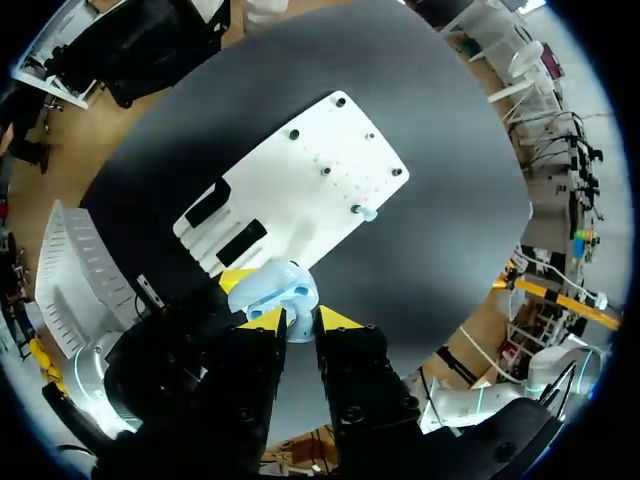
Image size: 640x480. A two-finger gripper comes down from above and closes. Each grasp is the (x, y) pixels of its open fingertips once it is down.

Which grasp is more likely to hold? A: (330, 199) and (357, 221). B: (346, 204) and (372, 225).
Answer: B

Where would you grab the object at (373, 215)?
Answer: [[355, 225], [367, 200]]

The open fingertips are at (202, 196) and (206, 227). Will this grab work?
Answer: No

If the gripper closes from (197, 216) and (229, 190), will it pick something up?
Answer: No

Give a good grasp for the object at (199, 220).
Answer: [[201, 191], [223, 217]]

